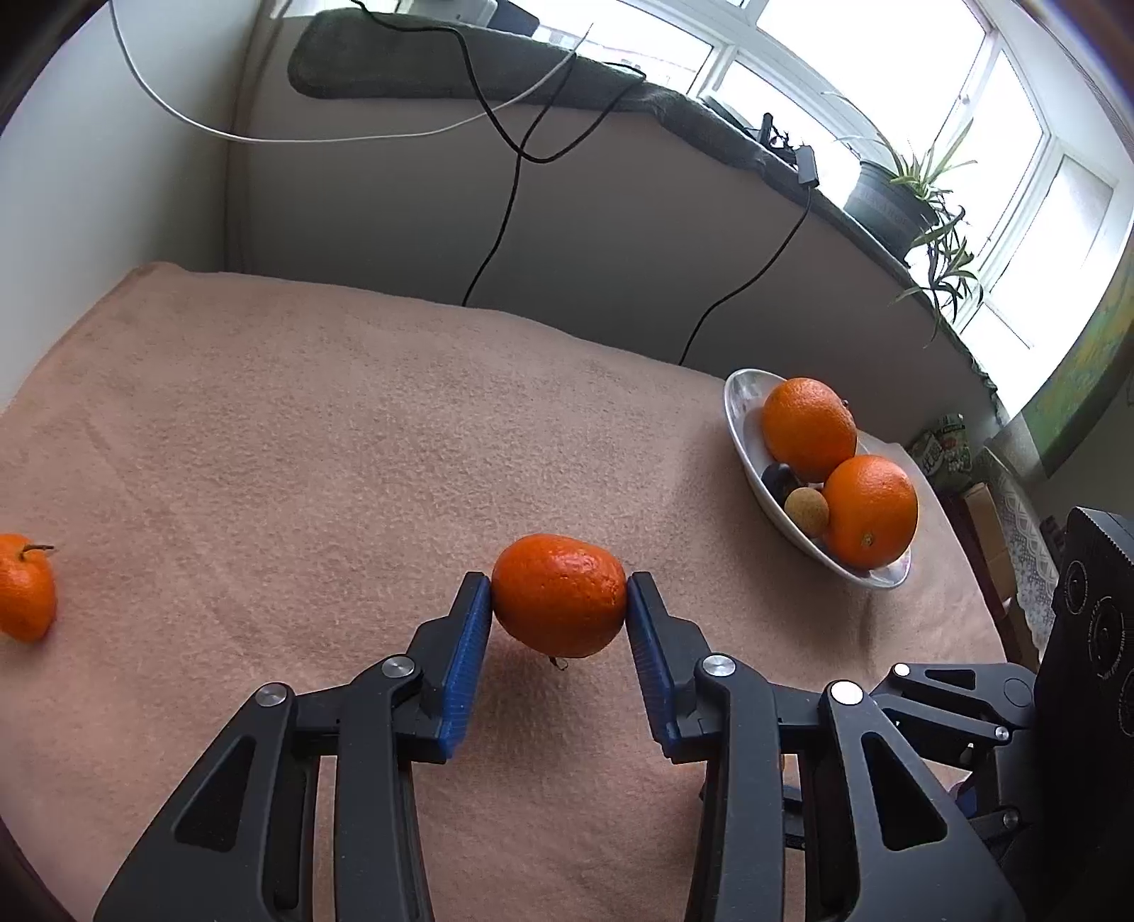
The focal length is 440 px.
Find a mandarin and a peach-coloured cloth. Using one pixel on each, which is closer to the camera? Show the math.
Mandarin: at (559, 594), depth ≈ 10.7 cm
Peach-coloured cloth: at (319, 396), depth ≈ 17.0 cm
Compare the depths: 10.7 < 17.0
Answer: mandarin
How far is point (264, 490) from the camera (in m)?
0.14
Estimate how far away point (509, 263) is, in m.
0.36
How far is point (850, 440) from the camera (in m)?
0.23
